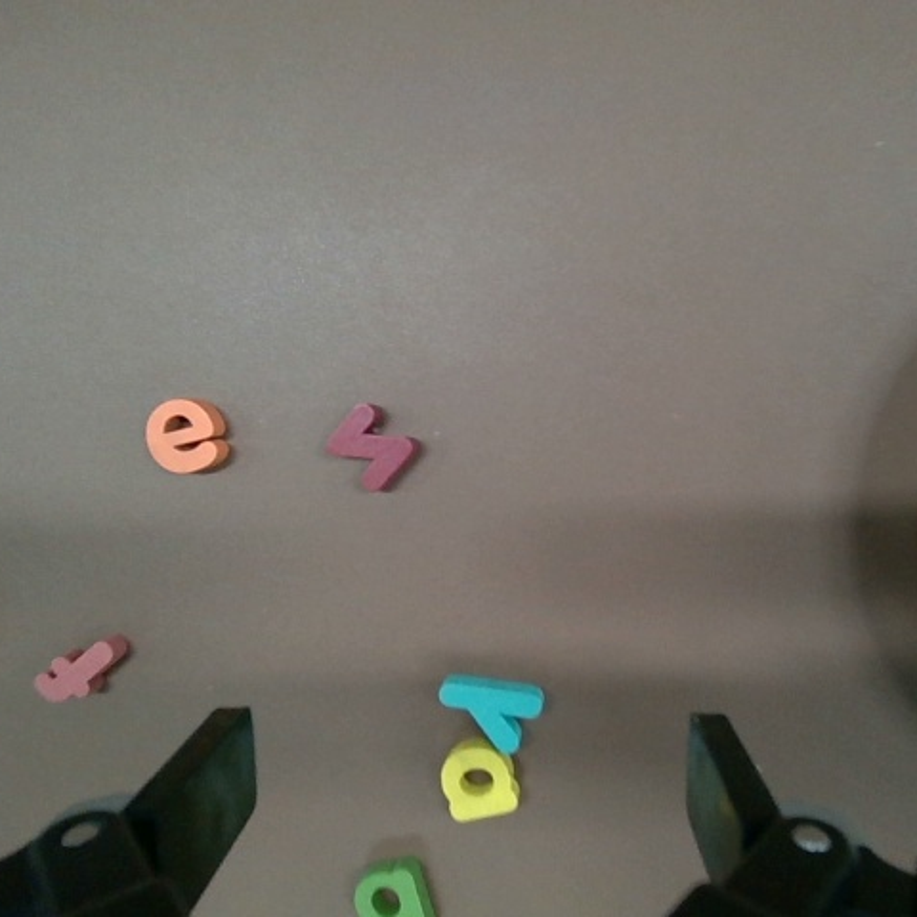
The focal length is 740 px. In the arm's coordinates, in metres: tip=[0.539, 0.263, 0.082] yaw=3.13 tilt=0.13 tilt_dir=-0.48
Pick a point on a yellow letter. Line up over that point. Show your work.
Yellow letter: at (478, 780)
Going straight down, the gripper lands at: (522, 619)
Offset right in the picture: about -0.017 m
Offset up in the picture: about -0.059 m
Picture right, in the arm's axes = (cos(yaw), sin(yaw)) = (cos(3.13), sin(3.13)) = (-1.000, 0.012)
Picture up, in the arm's axes = (-sin(yaw), cos(yaw)) = (-0.012, -1.000)
Move = offset right * picture right + offset up * picture up = -0.017 * (-1.000, 0.012) + (-0.059) * (-0.012, -1.000) = (0.018, 0.059) m
Goal = tip + move = (0.539, 0.263) + (0.018, 0.059) = (0.557, 0.322) m
Distance to move = sqrt(0.018^2 + 0.059^2) = 0.062 m
Lined up to begin with (within 0.02 m)? 0.062 >= 0.02, so no
